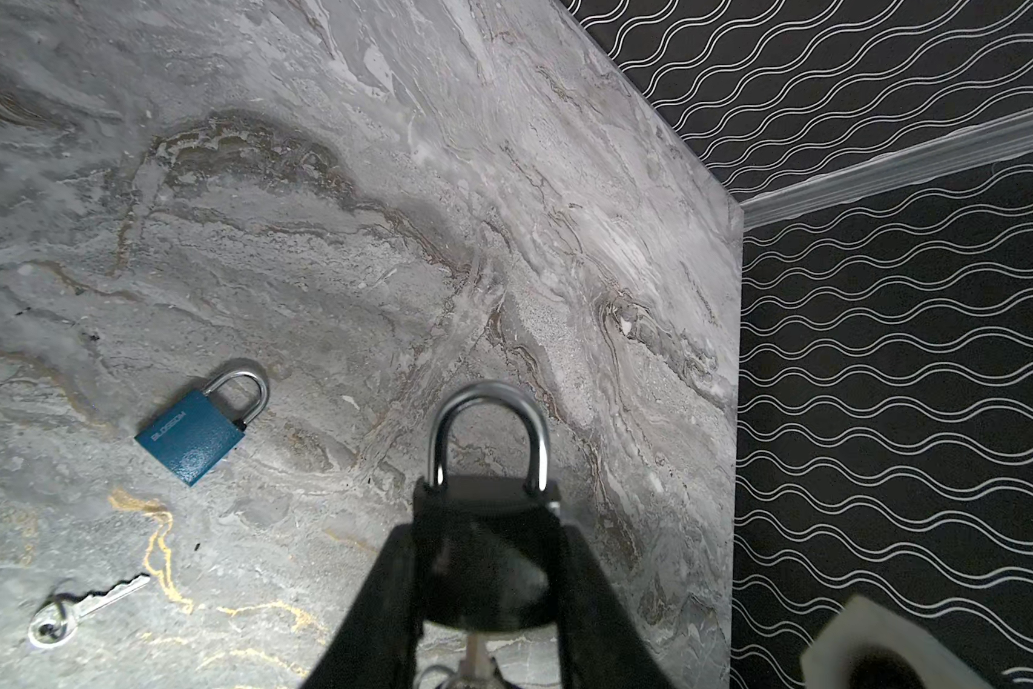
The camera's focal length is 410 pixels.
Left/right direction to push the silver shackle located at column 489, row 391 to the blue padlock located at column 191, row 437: left.
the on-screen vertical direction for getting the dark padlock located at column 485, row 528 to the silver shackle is up
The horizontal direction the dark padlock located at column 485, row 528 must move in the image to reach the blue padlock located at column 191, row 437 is left.
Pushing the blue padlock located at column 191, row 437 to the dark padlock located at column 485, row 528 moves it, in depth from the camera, closer
